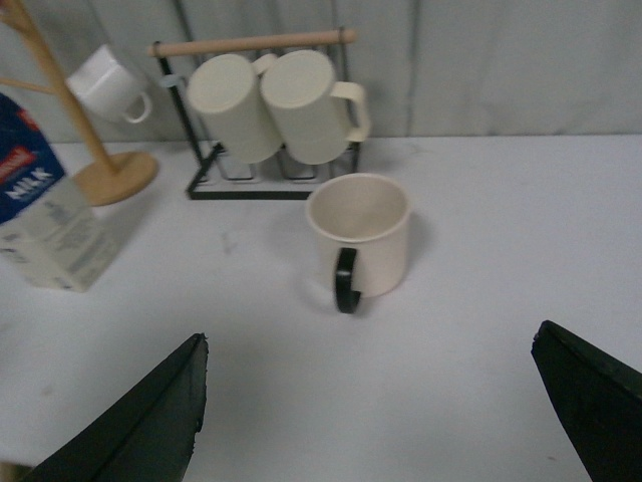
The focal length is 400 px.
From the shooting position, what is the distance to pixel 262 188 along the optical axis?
53.2cm

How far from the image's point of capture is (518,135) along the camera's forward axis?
0.553 meters

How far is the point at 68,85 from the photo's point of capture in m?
0.494

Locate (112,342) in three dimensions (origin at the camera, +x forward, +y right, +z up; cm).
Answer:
(38.8, -20.4, -9.5)

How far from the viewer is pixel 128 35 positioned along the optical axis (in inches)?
20.52

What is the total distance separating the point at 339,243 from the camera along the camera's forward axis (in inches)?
13.14

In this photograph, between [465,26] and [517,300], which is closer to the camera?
[517,300]

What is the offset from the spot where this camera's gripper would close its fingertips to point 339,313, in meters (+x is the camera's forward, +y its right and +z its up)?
(0.278, 0.009, -0.042)

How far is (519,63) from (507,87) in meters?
0.033

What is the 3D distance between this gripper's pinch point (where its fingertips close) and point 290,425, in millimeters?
242

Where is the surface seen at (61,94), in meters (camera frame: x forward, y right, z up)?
(0.497, -0.326, 0.190)

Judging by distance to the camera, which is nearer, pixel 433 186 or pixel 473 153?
pixel 433 186

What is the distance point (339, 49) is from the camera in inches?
17.28

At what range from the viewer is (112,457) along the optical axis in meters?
0.062

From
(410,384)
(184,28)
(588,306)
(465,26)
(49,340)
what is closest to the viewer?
(410,384)

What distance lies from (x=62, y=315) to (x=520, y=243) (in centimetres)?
49.0

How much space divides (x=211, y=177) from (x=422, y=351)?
1.239 ft

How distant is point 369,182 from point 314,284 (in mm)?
116

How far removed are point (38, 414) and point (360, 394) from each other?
282mm

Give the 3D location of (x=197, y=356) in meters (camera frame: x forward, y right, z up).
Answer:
(0.092, -0.029, -0.026)

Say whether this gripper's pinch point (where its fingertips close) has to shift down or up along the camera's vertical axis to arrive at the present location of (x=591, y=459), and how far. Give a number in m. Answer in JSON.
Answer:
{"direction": "down", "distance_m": 0.022}

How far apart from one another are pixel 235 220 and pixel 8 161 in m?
0.230

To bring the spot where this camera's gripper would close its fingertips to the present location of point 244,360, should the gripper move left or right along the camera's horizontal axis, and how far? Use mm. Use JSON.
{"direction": "left", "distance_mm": 77}

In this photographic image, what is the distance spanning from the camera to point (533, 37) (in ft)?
1.454

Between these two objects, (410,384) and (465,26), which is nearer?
(410,384)

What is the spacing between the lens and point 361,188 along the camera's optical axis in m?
0.395

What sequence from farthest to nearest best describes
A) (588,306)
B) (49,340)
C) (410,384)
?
(49,340) > (588,306) > (410,384)
